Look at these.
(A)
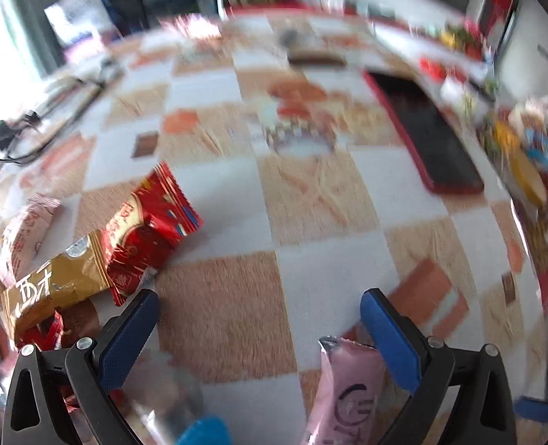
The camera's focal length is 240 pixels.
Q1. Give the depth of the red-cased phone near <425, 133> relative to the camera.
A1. 163 millimeters

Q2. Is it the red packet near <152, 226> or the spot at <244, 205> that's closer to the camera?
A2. the red packet near <152, 226>

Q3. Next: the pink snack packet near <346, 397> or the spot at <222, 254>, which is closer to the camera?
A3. the pink snack packet near <346, 397>

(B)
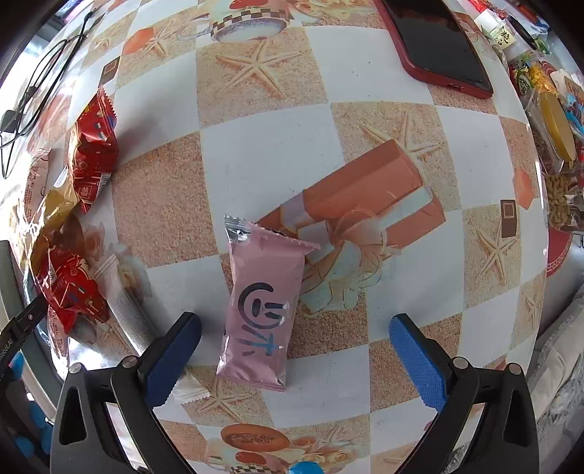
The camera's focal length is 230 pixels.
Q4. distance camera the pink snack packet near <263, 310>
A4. 83 millimeters

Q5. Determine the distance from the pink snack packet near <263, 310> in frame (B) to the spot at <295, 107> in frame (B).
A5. 92 millimeters

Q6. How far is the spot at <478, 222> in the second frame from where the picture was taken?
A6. 103 millimeters

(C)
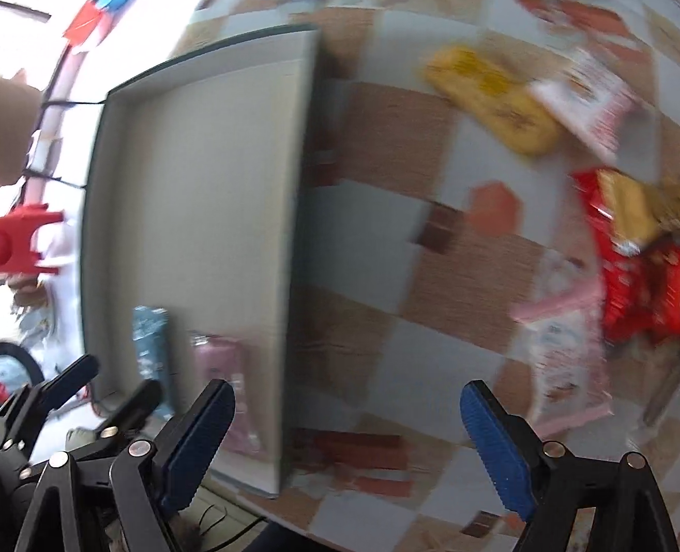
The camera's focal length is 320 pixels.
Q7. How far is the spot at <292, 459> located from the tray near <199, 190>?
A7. 197 millimeters

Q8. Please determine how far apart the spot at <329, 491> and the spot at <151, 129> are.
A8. 310 millimeters

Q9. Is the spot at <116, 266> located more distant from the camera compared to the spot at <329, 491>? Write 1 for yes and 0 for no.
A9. 1

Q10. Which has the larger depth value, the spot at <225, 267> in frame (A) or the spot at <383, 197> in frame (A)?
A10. the spot at <383, 197> in frame (A)

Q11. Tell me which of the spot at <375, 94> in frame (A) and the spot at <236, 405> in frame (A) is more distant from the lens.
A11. the spot at <375, 94> in frame (A)

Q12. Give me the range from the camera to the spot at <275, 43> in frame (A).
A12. 229 millimeters

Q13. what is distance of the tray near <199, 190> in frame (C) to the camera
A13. 194 millimeters

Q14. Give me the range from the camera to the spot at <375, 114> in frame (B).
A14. 93 millimeters

